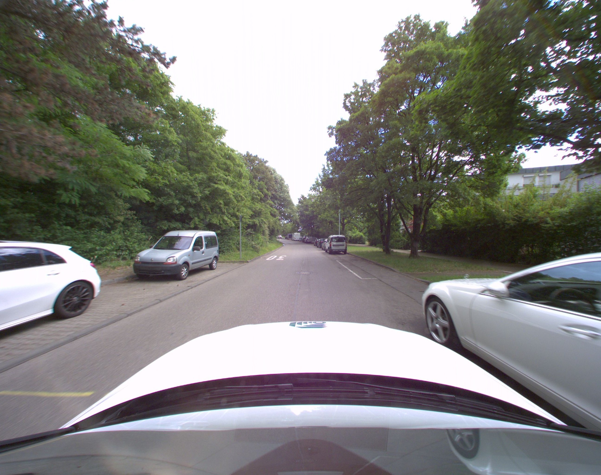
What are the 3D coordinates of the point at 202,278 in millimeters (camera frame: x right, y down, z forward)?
(-3789, 1545, 8354)

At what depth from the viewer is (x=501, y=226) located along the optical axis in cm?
1207

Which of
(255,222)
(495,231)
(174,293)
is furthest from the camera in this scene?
(255,222)

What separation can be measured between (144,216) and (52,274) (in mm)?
10797

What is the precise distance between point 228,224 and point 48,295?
12.2 m

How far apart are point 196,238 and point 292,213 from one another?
40012 mm

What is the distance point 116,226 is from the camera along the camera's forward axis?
10524mm

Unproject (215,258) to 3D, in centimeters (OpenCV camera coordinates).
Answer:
(-426, 107, 1075)

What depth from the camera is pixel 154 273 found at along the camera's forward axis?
7.54m

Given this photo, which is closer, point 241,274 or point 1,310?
point 1,310

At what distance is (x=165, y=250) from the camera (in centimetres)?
809

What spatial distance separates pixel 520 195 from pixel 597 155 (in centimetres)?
720

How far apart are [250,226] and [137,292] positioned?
1550cm

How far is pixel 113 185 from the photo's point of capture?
9.35 meters

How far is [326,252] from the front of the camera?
24.0 metres

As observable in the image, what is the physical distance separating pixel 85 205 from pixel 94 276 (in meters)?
6.81

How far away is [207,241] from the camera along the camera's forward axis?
10189mm

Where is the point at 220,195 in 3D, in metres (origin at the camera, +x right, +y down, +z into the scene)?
(-5.75, -2.74, 15.33)

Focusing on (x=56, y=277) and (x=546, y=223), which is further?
(x=546, y=223)

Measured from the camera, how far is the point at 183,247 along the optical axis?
9622 mm

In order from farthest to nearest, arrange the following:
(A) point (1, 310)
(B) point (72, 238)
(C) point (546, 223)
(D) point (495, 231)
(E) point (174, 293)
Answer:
(D) point (495, 231) → (C) point (546, 223) → (B) point (72, 238) → (E) point (174, 293) → (A) point (1, 310)

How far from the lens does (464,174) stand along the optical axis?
13885 millimetres

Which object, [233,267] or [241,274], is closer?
[241,274]
